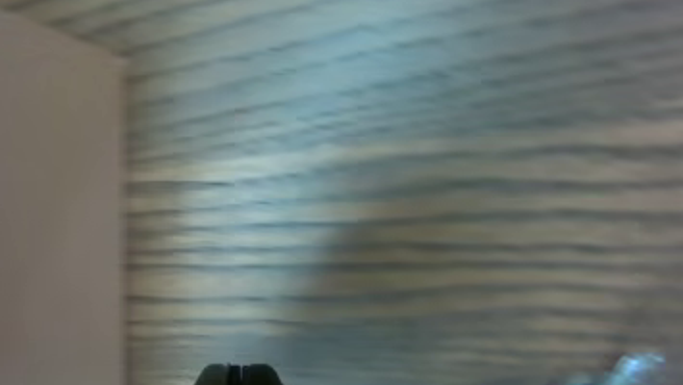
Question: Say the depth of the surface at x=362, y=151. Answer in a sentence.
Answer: Measured from the camera, the surface at x=362, y=151 is 188 millimeters away.

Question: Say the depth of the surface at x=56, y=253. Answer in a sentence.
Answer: Measured from the camera, the surface at x=56, y=253 is 148 millimeters away.

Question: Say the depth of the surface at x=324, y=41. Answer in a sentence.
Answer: Measured from the camera, the surface at x=324, y=41 is 186 millimeters away.

